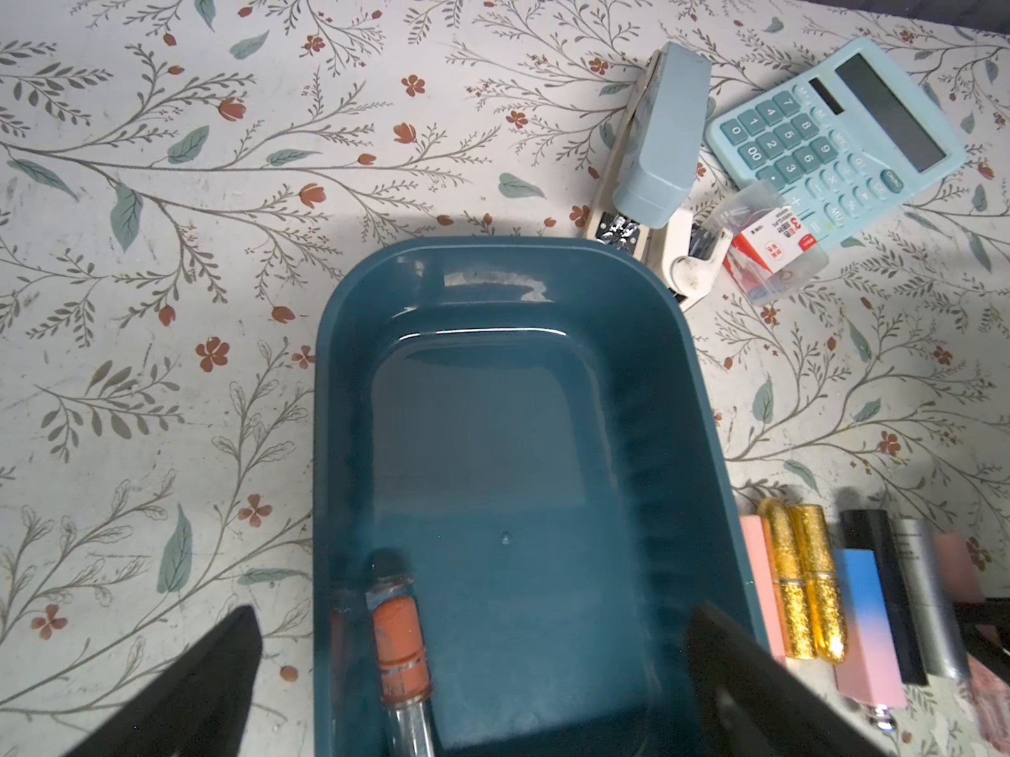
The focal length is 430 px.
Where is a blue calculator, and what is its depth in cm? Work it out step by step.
Pixel: (849, 139)
Opposite edges: (794, 78), (881, 216)
Size in pixels = √((881 - 794)² + (216 - 78)²) = 163 px
Actual size ≈ 11.8 cm
Depth = focal length × actual size / size in pixels = 430 × 11.8 / 163 = 31.1 cm
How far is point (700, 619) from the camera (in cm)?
9.0
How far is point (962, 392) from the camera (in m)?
0.299
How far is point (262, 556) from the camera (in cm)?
20.1
